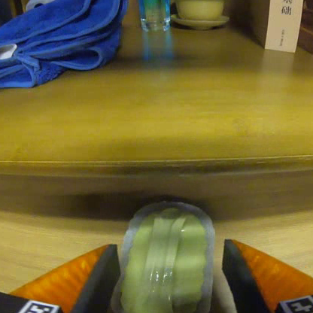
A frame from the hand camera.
Depth estimate for the broad countertop at [175, 111], please. Give it in inches.
6.2 inches

From this vantage point, how far off is point [91, 234] (inches)?
8.9 inches

I'm checking: point [294, 110] further than 10 inches from the camera?
no

distance camera point [26, 92]
Give it in inches.
7.9 inches

From the camera, how far is point [252, 194] (inches)?
9.4 inches

Quick one: depth of point [118, 239] (inches)?
8.6 inches

How far does the camera sit from point [6, 62] (inches)?
7.5 inches

